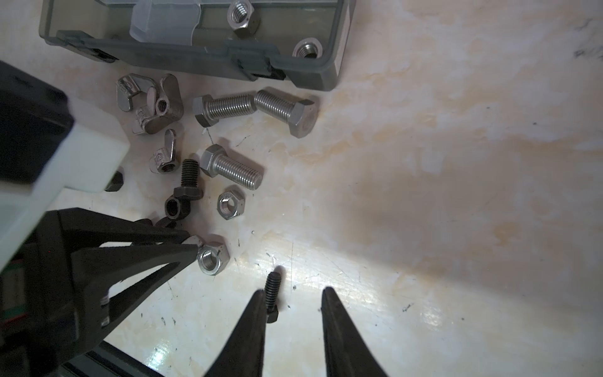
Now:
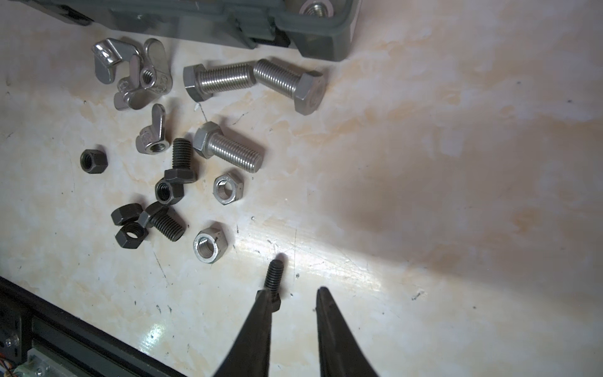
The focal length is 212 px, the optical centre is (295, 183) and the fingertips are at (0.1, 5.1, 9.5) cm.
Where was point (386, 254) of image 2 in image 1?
[377, 267]
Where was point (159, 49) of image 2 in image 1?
[173, 82]
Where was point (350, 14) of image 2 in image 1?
[333, 53]
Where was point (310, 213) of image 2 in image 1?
[305, 227]
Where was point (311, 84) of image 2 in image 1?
[303, 111]
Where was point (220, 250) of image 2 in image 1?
[222, 262]
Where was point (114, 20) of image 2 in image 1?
[136, 59]
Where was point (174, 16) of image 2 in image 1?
[187, 56]
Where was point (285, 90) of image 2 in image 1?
[281, 116]
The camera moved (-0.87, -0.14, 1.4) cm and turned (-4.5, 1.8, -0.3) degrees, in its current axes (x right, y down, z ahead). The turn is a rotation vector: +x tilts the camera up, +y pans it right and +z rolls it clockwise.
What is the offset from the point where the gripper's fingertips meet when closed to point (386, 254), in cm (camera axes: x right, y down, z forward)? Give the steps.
In image 1: (377, 267)
Lens distortion: small
With the camera's turn undone = (377, 267) rotated by (4.5, -1.8, 0.3) degrees = (367, 248)
Disparity in x = 367 − 386 = -19 px
Pixels from centre = 367 − 295 = 72 px
Depth = (focal length × move right − pixels from centre × move ahead) ÷ disparity = (212 × (-0.87) − 72 × 1.4) ÷ (-19) = (-184.44 − 100.8) ÷ (-19) = -285.24 ÷ (-19) = 15.0 cm
Right of the camera ≈ 6.5 cm
Down from the camera ≈ 4.7 cm
From the fingertips = (right, down, depth) − fingertips = (6.5, 4.7, 15.0) − (0.1, 5.1, 9.5) = (6.4, -0.4, 5.5) cm
Would the fingertips close on that exact spot? no
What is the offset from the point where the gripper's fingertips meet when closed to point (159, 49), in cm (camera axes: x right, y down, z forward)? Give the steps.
In image 1: (173, 82)
Lens distortion: small
With the camera's turn undone = (173, 82) rotated by (4.5, -1.8, 0.3) degrees = (159, 58)
Disparity in y = 58 − 49 = 9 px, too small to triangulate
Depth ≈ 17.3 cm
Right of the camera ≈ -11.2 cm
Down from the camera ≈ -10.3 cm
From the fingertips = (right, down, depth) − fingertips = (-11.2, -10.3, 17.3) − (0.1, 5.1, 9.5) = (-11.3, -15.4, 7.8) cm
Would the fingertips close on that exact spot? no
